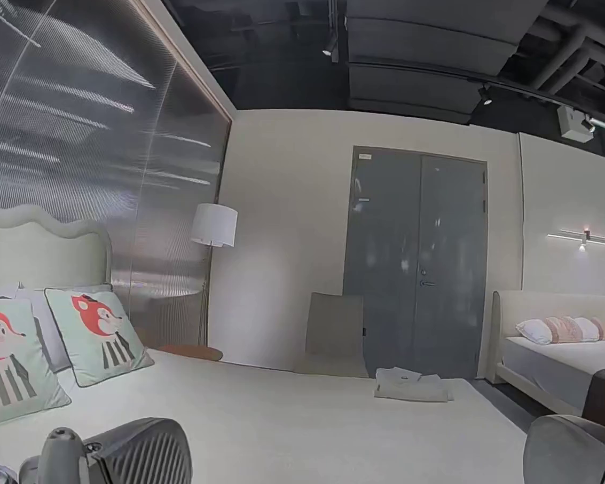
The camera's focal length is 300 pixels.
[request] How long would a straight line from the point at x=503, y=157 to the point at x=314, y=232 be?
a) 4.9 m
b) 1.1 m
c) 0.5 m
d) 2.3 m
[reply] d) 2.3 m
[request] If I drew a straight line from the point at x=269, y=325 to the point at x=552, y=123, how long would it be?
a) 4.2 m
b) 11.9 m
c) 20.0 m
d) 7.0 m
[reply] a) 4.2 m
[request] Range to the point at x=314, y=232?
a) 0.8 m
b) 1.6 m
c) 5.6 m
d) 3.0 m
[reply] d) 3.0 m
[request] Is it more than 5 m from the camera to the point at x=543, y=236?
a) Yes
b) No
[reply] b) No
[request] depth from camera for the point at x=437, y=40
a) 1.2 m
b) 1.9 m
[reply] b) 1.9 m
